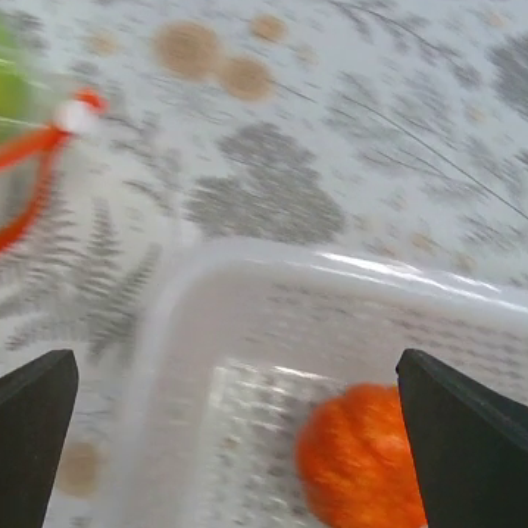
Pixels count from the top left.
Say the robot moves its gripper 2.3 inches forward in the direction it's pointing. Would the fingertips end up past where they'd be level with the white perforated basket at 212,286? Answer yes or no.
no
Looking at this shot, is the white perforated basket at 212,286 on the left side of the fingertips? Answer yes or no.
yes
